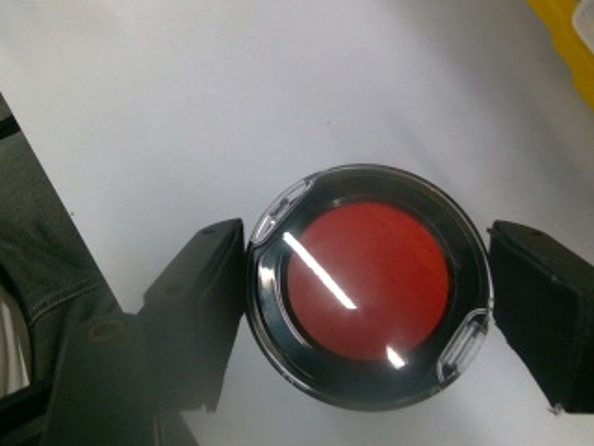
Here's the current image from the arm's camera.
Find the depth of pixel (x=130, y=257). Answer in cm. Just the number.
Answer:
26.7
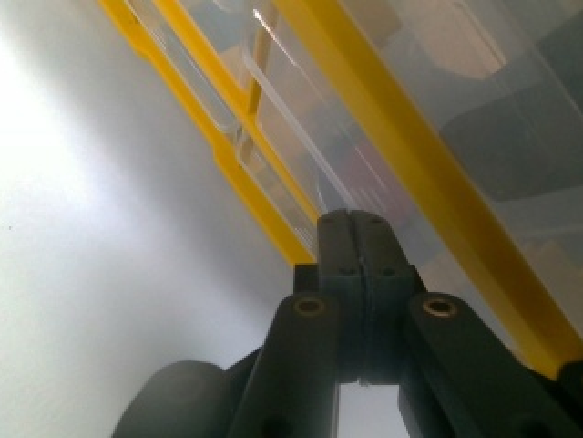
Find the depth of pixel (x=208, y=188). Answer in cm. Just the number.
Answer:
29.3
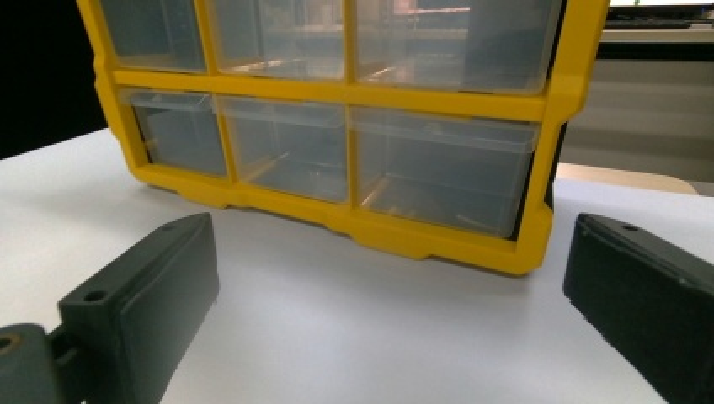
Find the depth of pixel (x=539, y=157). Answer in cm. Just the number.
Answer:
20.2
